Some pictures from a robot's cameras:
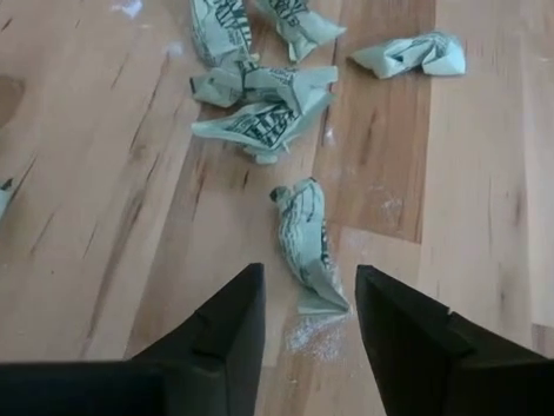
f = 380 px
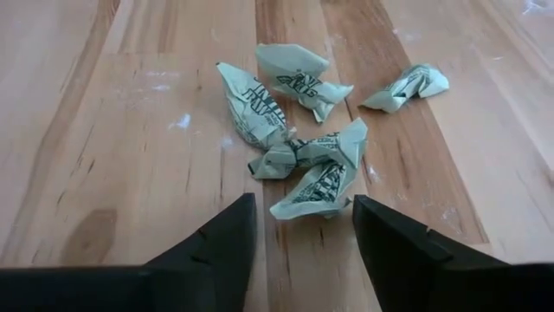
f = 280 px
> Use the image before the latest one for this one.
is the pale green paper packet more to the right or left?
Right
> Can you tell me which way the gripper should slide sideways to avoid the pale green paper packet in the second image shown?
Left
